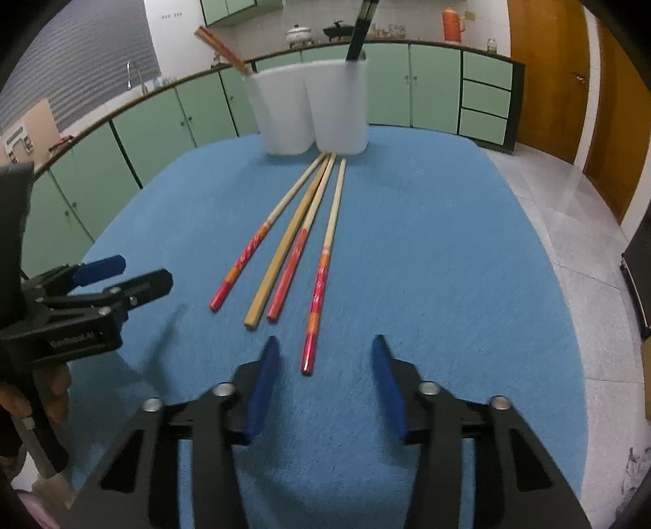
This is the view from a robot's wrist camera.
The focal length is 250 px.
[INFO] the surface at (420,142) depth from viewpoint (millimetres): 306
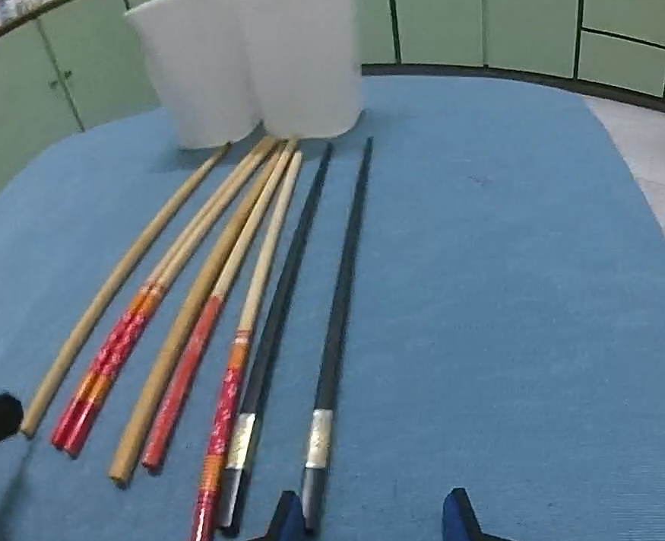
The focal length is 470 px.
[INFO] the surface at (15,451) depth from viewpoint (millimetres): 165
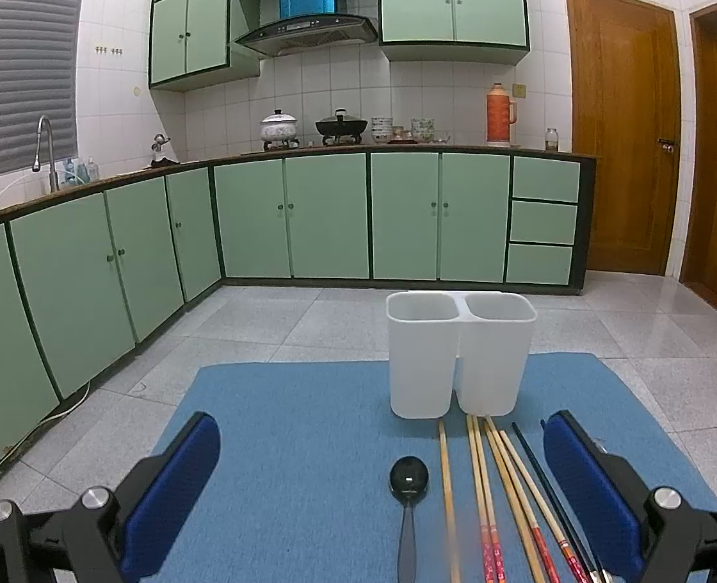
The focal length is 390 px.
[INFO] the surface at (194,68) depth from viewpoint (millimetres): 2037
